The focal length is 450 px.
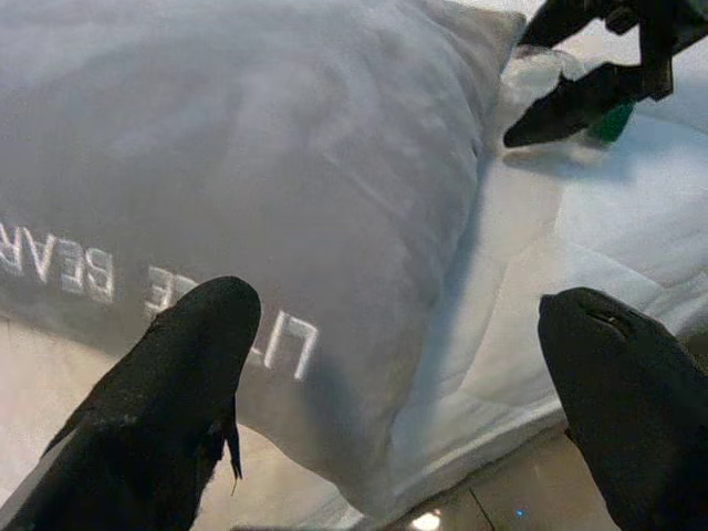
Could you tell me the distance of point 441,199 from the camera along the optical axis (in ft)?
0.658

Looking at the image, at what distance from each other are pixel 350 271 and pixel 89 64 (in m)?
0.140

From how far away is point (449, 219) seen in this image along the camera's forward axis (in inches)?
8.15

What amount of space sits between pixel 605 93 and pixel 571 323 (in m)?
0.216

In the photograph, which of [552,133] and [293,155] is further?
[552,133]

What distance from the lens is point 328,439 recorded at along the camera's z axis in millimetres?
183

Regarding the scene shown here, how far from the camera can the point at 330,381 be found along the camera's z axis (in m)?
0.176

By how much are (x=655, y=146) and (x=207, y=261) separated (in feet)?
1.018

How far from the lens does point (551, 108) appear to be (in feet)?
0.886

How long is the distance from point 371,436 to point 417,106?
0.142m

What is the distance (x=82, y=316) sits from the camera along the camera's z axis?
0.655 feet

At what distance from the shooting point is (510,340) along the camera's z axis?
0.288 m

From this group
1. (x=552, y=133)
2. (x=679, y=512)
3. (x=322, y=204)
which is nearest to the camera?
(x=679, y=512)

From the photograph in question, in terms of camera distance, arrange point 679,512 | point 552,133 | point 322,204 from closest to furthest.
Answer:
point 679,512 → point 322,204 → point 552,133

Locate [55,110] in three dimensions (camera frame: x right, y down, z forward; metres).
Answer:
(-0.123, -0.063, 0.184)

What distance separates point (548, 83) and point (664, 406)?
0.299m

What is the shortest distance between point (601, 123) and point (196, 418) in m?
0.317

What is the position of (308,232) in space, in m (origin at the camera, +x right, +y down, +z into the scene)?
(-0.019, -0.012, 0.171)

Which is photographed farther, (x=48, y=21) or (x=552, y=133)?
(x=552, y=133)

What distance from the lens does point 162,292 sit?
0.175m

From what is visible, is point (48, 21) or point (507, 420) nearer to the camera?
point (48, 21)

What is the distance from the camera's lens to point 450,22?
240 mm

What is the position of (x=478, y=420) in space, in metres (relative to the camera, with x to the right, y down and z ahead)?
(0.079, 0.103, 0.297)
